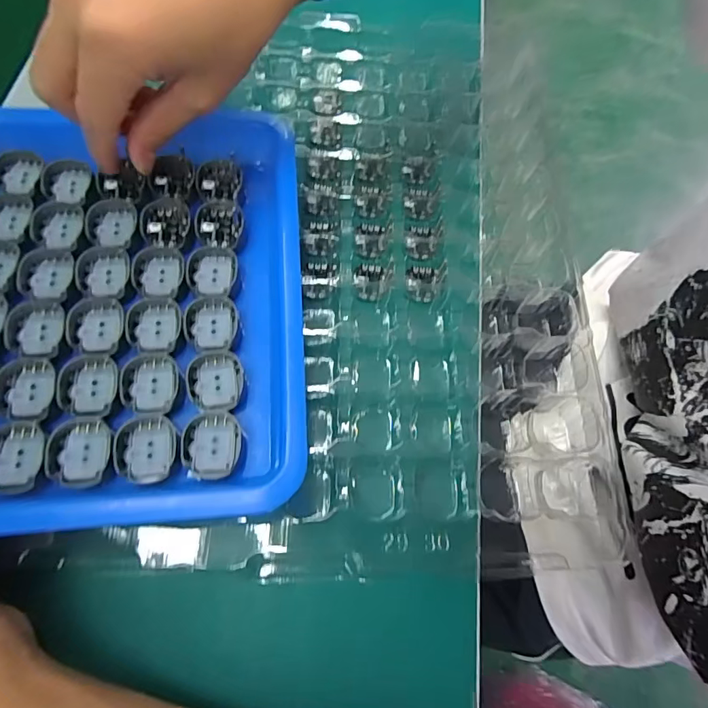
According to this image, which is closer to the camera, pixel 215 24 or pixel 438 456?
pixel 215 24

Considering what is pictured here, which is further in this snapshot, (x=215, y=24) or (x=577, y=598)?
(x=577, y=598)

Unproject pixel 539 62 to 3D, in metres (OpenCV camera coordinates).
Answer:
(0.587, -0.921, 1.414)

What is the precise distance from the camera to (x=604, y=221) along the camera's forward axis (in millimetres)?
1216

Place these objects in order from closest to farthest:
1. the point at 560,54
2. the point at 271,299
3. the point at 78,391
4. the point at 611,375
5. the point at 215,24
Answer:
the point at 215,24 → the point at 78,391 → the point at 271,299 → the point at 611,375 → the point at 560,54

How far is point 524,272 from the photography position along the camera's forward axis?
0.913 ft

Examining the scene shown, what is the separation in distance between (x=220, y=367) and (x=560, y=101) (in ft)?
5.181

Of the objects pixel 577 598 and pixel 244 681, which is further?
pixel 577 598

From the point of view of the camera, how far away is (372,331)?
0.264 metres

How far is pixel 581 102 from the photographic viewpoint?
1383mm

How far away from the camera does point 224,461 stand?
0.637ft

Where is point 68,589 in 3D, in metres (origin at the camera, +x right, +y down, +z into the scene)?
(-0.129, 0.106, 0.202)

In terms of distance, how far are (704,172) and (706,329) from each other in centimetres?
131.1

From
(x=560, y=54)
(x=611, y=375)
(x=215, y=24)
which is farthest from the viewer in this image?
(x=560, y=54)

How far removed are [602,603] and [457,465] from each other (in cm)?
20.7

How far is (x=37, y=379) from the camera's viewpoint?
0.201 metres

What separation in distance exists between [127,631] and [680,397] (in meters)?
0.336

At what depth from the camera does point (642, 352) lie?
0.308 meters

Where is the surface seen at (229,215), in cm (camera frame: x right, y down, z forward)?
(-6.7, -7.6, 24.3)

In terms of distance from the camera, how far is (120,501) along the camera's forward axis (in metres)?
0.177

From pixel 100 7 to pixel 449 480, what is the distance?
23.8cm

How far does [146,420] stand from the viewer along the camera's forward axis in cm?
19.8

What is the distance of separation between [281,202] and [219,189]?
35 mm
